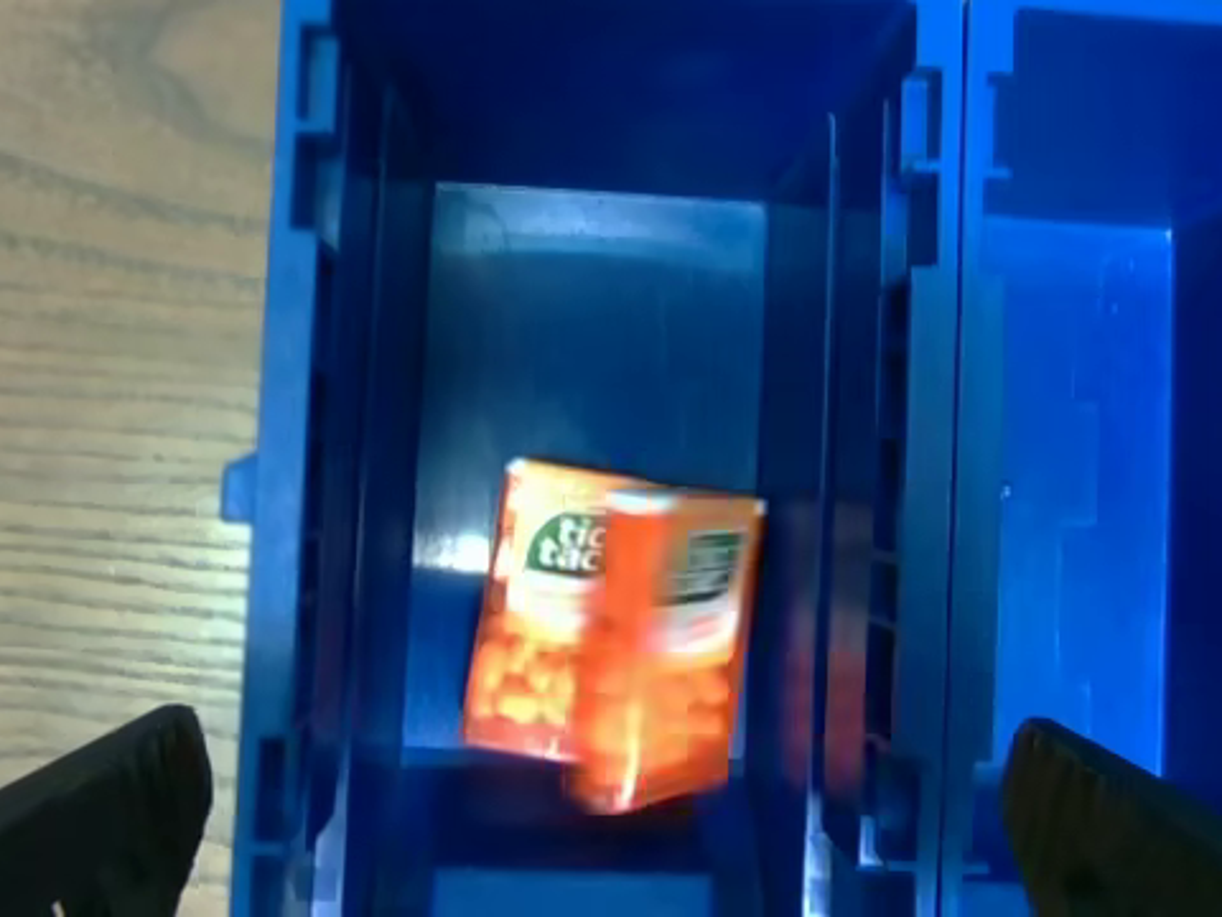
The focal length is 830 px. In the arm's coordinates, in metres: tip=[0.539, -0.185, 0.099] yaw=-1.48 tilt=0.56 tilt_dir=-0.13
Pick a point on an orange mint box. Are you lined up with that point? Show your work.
Orange mint box: at (612, 635)
Going straight down, the gripper lands at: (564, 664)
Gap right in the image ≈ 0.010 m
Gap up in the image ≈ 0.006 m
Image right, in the arm's axes = (cos(yaw), sin(yaw)) = (cos(-1.48), sin(-1.48)) = (0.091, -0.996)
Image up, in the arm's axes = (-sin(yaw), cos(yaw)) = (0.996, 0.091)
Move = gap right × image right + gap up × image up = 0.010 × (0.091, -0.996) + 0.006 × (0.996, 0.091) = (0.007, -0.009) m
Goal = tip + move = (0.539, -0.185) + (0.007, -0.009) = (0.546, -0.194) m
Length of the move = √(0.007² + (-0.009)²) = 0.011 m
Lined up (within 0.02 m)? 0.011 < 0.02, so yes
